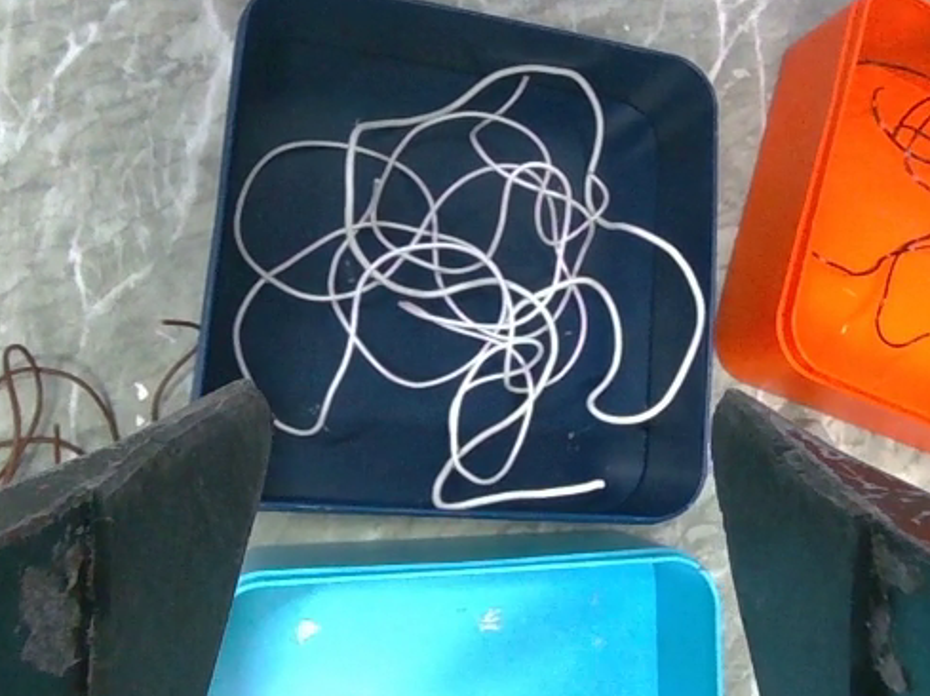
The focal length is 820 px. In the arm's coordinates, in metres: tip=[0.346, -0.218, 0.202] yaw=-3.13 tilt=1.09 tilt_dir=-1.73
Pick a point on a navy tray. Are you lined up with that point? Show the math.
Navy tray: at (352, 56)
Going straight down, the gripper lands at: (360, 426)
Gap right in the image: about -0.011 m
Gap up in the image: about 0.153 m
Image right, in the arm's axes = (cos(yaw), sin(yaw)) = (cos(-3.13), sin(-3.13)) = (-1.000, -0.012)
Image up, in the arm's axes = (-sin(yaw), cos(yaw)) = (0.012, -1.000)
Move = gap right * image right + gap up * image up = -0.011 * (-1.000, -0.012) + 0.153 * (0.012, -1.000) = (0.013, -0.153) m
New position = tip + move = (0.346, -0.218) + (0.013, -0.153) = (0.359, -0.371) m
Distance to move = sqrt(0.013^2 + (-0.153)^2) = 0.154 m
Lined up (within 0.02 m)? 0.154 >= 0.02, so no
